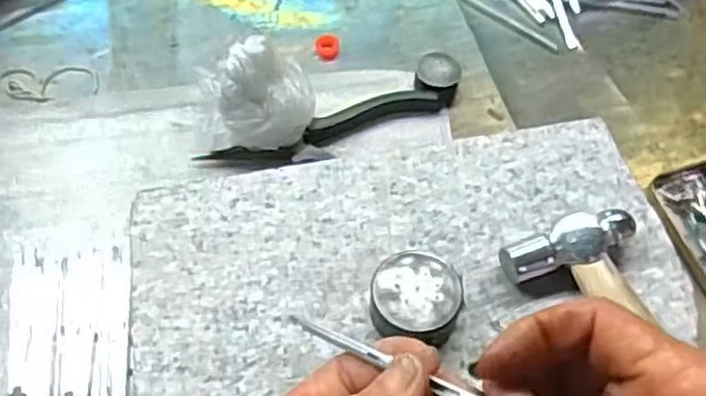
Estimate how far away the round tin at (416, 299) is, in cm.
30.9
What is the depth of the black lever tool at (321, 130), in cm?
46.2
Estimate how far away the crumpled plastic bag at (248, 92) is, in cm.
43.9
